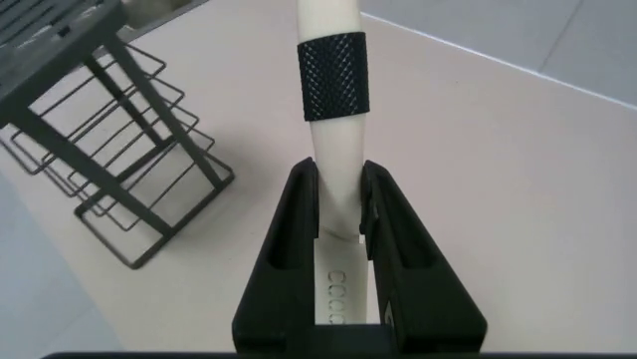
- foreground pick, point [411, 121] vs point [592, 255]: point [592, 255]
- Euclidean distance point [581, 313] to point [411, 121]: 0.25 m
- point [612, 234] depth: 0.31 m
- measured depth of point [587, 131]: 0.37 m
